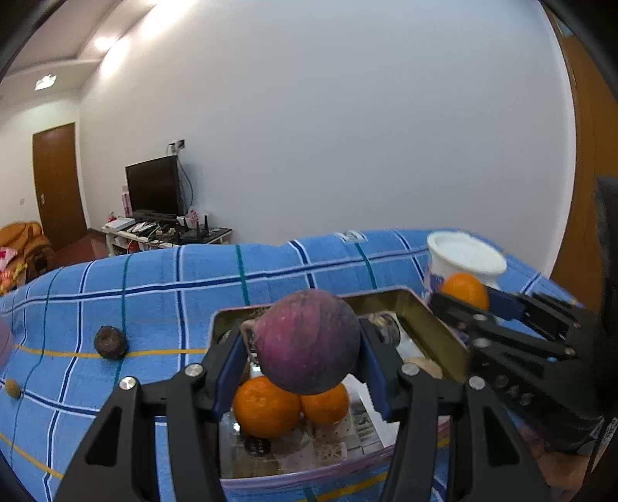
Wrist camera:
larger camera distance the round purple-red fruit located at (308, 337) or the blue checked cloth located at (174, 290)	the blue checked cloth
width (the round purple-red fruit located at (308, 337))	4.6 centimetres
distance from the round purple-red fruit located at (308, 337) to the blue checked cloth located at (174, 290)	21.4 centimetres
